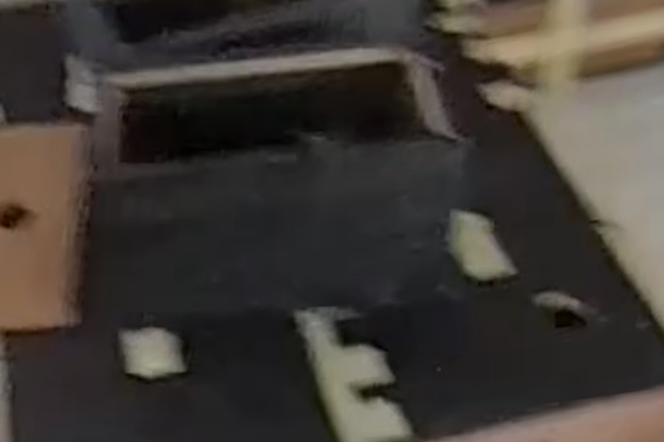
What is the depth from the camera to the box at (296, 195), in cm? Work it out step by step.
Edge pixels: (87, 207), (467, 178)
Physical size across the line of sight ≈ 23.7 cm
Size in pixels = sqrt((467 - 87)^2 + (207 - 178)^2) = 381 px
Focal length ≈ 1140 px
Depth = focal length * physical size / size in pixels = 1140 * 23.7 / 381 = 70.9 cm
